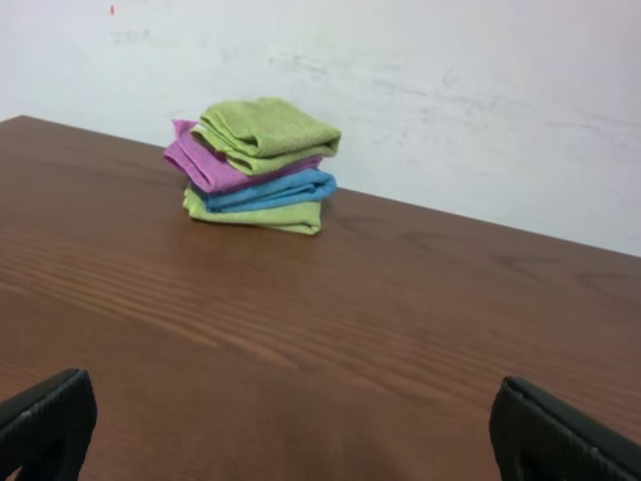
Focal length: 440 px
farther from lens, the point at (20, 86) or the point at (156, 249)	The point at (20, 86).
nearer the camera, the point at (363, 60) or the point at (476, 376)	The point at (476, 376).
distance from camera to the point at (604, 222)	62.5 cm.
the point at (466, 257) depth from viewpoint	52.3 cm.
camera-to-point at (44, 99) distance	67.3 cm.
the point at (466, 257)–the point at (20, 86) distance	72.8 cm.
